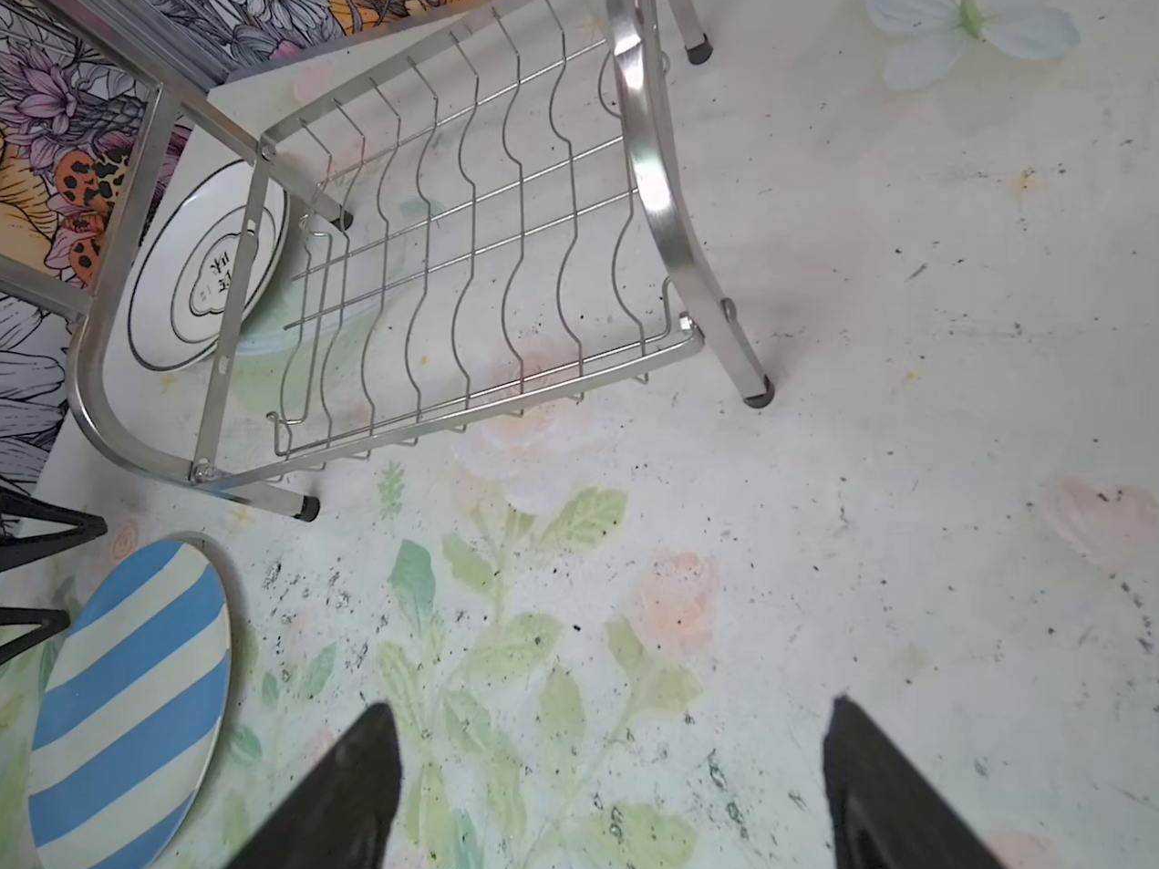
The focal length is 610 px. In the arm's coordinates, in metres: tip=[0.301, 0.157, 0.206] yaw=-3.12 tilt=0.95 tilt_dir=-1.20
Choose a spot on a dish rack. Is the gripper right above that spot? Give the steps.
Dish rack: at (470, 232)
Going straight down, the gripper lands at: (805, 688)
Offset right in the image: about -0.198 m
Offset up in the image: about 0.277 m
Image right, in the arm's axes = (cos(yaw), sin(yaw)) = (cos(-3.12), sin(-3.12)) = (-1.000, -0.022)
Image up, in the arm's axes = (-sin(yaw), cos(yaw)) = (0.022, -1.000)
Move = offset right * image right + offset up * image up = -0.198 * (-1.000, -0.022) + 0.277 * (0.022, -1.000) = (0.204, -0.273) m
Target = tip + move = (0.301, 0.157) + (0.204, -0.273) = (0.505, -0.116) m
Length of the move = sqrt(0.204^2 + (-0.273)^2) = 0.341 m
Lined up (within 0.02 m)? 0.341 >= 0.02, so no
